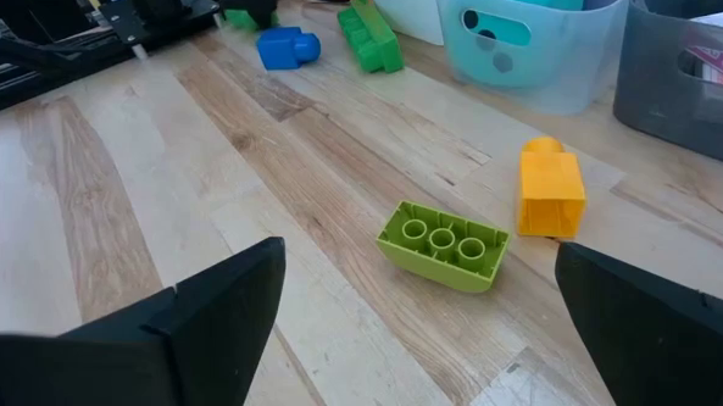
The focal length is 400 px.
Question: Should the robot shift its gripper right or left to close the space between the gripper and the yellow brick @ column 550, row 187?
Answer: right

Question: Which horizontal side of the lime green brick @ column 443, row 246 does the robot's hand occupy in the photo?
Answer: left

